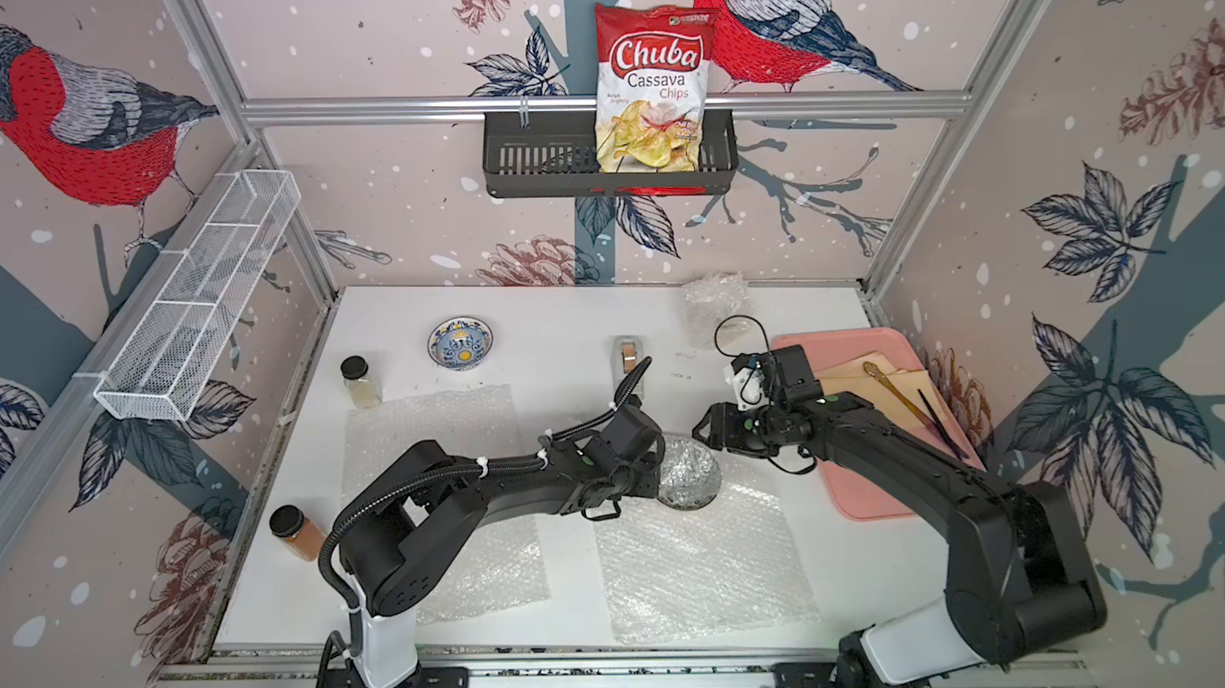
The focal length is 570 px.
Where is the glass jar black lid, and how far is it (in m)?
(364, 395), 1.021 m
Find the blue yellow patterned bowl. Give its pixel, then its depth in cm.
(457, 343), 111.9 cm
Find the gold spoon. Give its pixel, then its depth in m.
(868, 366), 1.079 m
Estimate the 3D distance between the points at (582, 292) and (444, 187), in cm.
36.2
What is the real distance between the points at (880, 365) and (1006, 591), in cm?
72.1
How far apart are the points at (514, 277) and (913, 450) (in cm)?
87.7
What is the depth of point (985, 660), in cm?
46.0
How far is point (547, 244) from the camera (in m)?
1.201
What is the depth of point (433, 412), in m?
1.025
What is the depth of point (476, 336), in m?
1.114
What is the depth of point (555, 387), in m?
1.051
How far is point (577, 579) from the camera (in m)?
0.843
